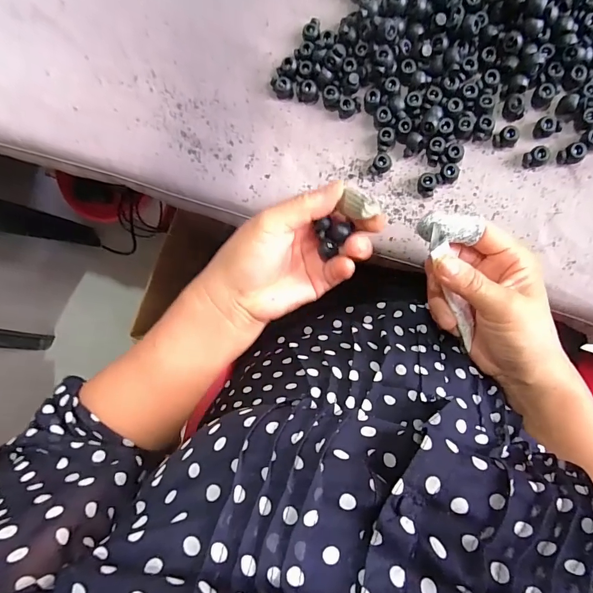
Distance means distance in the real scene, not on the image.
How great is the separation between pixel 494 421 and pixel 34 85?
1.744 feet

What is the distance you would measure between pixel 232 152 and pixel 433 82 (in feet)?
0.618

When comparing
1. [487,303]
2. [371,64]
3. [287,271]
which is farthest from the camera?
[371,64]

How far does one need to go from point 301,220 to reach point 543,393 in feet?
0.683

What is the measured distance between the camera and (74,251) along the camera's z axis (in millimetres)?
1090

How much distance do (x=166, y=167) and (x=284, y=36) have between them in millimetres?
163

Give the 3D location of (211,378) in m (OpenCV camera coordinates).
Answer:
(-0.065, 0.066, 0.305)

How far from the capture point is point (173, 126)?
392 millimetres

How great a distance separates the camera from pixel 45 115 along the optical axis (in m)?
0.422

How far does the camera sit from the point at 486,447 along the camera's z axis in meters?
0.209

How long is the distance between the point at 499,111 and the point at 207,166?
10.42 inches

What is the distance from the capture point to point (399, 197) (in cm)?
33.5

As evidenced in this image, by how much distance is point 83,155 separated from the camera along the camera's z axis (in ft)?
1.368

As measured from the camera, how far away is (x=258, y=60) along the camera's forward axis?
37.3 centimetres

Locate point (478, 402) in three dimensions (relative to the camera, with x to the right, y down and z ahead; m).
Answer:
(0.133, 0.078, 0.259)

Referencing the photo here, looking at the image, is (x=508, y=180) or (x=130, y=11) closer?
(x=508, y=180)

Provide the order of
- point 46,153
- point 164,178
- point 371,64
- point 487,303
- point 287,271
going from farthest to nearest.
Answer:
point 46,153 → point 164,178 → point 371,64 → point 287,271 → point 487,303

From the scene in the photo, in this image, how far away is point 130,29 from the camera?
40.9 centimetres

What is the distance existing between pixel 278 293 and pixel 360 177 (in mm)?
140

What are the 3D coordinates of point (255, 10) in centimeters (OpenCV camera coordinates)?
(-3.5, -26.3, 37.7)

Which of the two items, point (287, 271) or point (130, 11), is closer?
point (287, 271)

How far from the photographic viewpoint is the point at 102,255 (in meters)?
1.110
